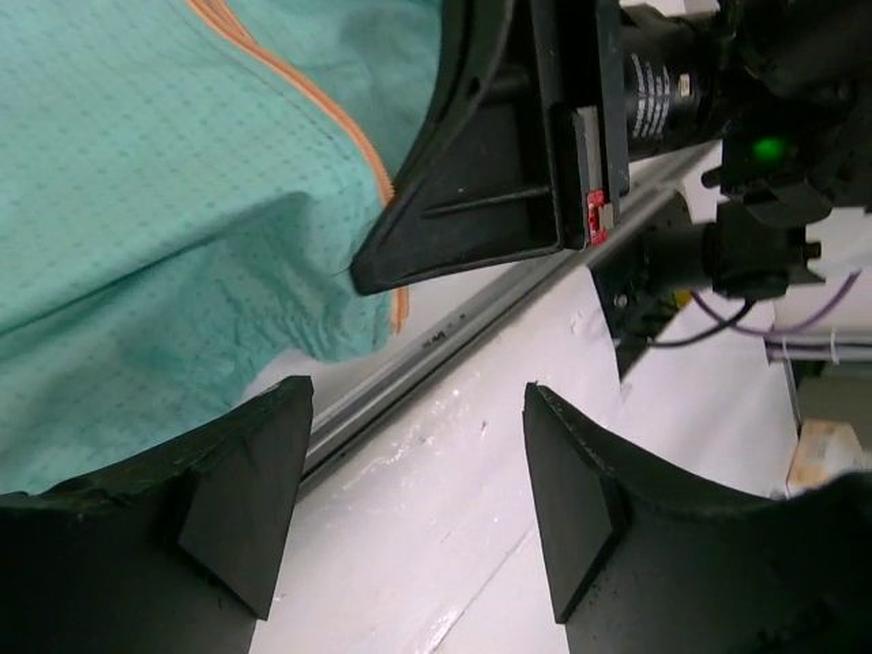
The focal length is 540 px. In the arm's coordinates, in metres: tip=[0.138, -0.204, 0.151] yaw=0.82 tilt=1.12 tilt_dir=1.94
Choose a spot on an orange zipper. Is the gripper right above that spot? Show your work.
Orange zipper: pixel (225, 19)
Spot straight below the gripper: (232, 380)
Error right in the picture ~ -0.013 m
Error up in the picture ~ 0.167 m
Picture right, in the arm's axes = (cos(yaw), sin(yaw)) = (cos(0.82), sin(0.82)) = (0.682, 0.731)
Picture up, in the arm's axes = (-sin(yaw), cos(yaw)) = (-0.731, 0.682)
Move = error right * picture right + error up * picture up = -0.013 * (0.682, 0.731) + 0.167 * (-0.731, 0.682) = (-0.131, 0.104) m
Goal = tip + move = (0.138, -0.204) + (-0.131, 0.104) = (0.007, -0.100) m
Length of the move = sqrt((-0.131)**2 + 0.104**2) = 0.167 m
Lined up (within 0.02 m)? 0.167 >= 0.02, so no
